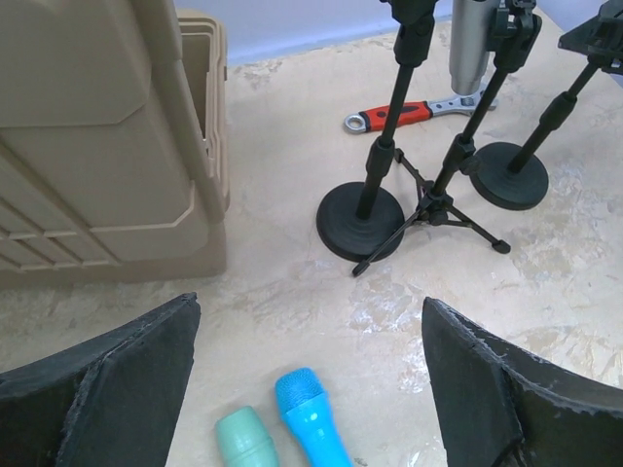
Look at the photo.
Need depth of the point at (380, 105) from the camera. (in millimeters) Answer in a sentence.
The range from the camera to the point at (380, 105) is 625mm.
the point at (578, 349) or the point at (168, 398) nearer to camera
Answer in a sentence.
Between the point at (578, 349) and the point at (168, 398), the one that comes first in depth is the point at (168, 398).
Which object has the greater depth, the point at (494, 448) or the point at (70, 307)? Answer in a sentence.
Between the point at (494, 448) and the point at (70, 307), the greater distance from the camera belongs to the point at (70, 307).
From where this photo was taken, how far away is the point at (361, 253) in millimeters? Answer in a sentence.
Seen from the camera, the point at (361, 253) lies at a depth of 487mm.
